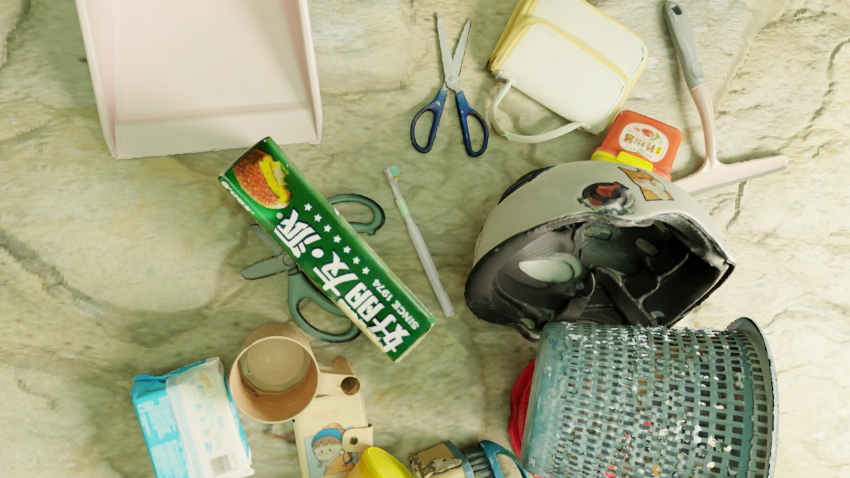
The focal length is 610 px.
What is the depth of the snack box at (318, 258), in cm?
61.1
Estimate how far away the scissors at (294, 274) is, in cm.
67.7
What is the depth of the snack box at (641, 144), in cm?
72.0
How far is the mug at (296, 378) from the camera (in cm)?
63.0
